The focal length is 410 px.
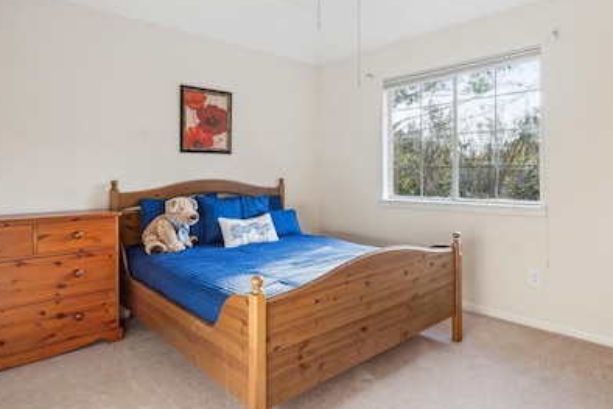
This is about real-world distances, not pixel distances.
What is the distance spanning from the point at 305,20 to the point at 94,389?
3.76m

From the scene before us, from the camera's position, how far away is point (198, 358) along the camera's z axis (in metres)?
2.15

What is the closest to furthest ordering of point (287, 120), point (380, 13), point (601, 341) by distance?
point (601, 341) < point (380, 13) < point (287, 120)

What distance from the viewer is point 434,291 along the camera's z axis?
8.46ft

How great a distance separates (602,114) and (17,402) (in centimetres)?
377

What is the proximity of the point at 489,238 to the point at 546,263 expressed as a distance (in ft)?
1.52

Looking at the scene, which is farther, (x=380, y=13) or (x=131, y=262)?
(x=380, y=13)

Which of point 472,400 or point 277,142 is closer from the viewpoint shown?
point 472,400

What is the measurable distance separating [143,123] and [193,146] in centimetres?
45

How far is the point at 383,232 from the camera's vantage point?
3.98 m

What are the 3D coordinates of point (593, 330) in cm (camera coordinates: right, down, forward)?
(195, 85, 259)

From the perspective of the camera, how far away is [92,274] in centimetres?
290

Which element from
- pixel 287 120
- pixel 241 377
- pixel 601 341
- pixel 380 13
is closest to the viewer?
pixel 241 377

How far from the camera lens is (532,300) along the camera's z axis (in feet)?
9.50

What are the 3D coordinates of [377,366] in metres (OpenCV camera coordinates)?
(0.44, 0.97, 2.45)

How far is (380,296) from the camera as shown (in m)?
2.22

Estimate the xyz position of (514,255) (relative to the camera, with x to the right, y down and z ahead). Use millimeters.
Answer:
(1603, 391, 2981)

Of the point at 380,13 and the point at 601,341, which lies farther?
the point at 380,13

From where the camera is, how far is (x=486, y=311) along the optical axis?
3179 mm

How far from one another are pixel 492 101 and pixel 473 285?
59.6 inches

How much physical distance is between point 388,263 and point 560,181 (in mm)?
1496

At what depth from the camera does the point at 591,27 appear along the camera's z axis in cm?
249

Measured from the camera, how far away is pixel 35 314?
2.73 meters
